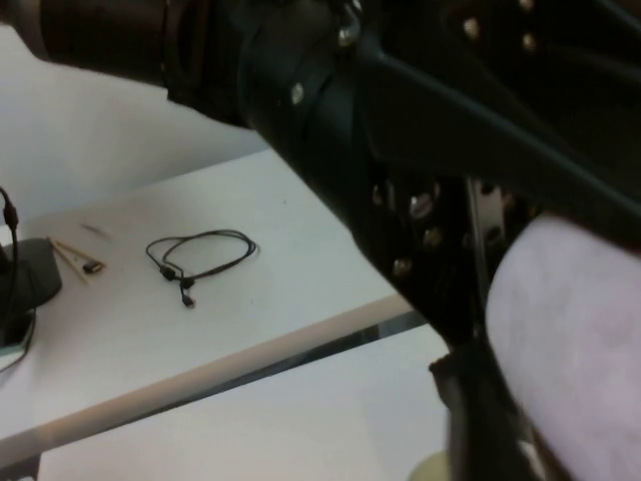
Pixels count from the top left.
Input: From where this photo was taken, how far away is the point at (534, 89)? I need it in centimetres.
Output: 10.3
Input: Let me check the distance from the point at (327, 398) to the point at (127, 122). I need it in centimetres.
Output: 91.4
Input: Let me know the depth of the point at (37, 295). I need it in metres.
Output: 0.918
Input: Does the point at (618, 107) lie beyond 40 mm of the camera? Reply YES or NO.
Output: YES
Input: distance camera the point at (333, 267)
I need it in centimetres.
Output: 89.5
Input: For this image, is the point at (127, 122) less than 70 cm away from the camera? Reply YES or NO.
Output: NO
